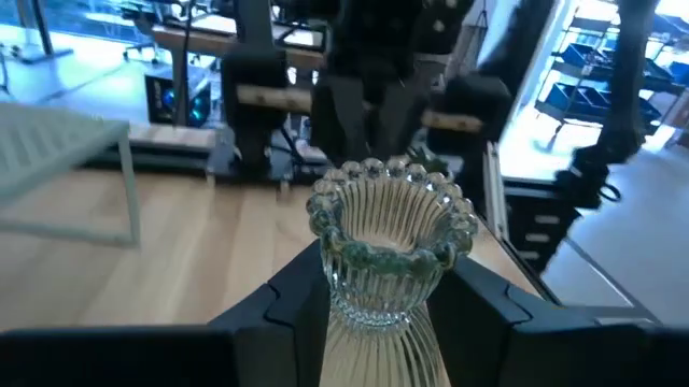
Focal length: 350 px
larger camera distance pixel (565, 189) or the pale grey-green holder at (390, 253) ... pixel (565, 189)
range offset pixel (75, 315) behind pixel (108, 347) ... 27.0 centimeters
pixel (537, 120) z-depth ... 416.8 centimeters
